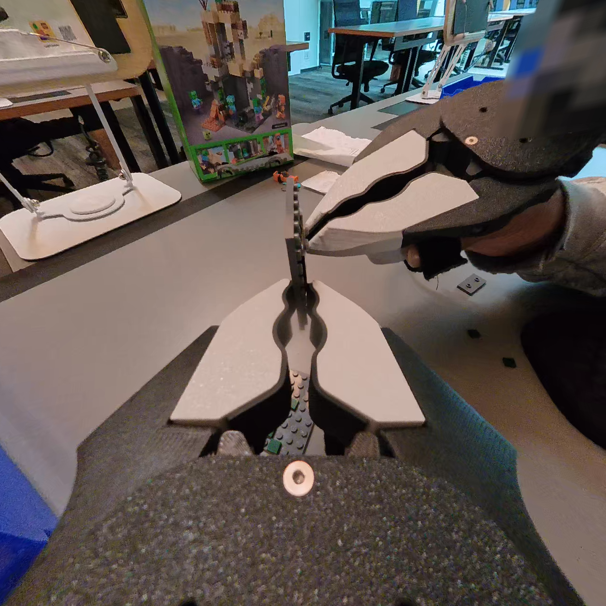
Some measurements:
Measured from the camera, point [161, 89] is 142.3 cm away.
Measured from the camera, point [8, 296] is 28.3 cm away.
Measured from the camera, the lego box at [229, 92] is 40.0 cm away.
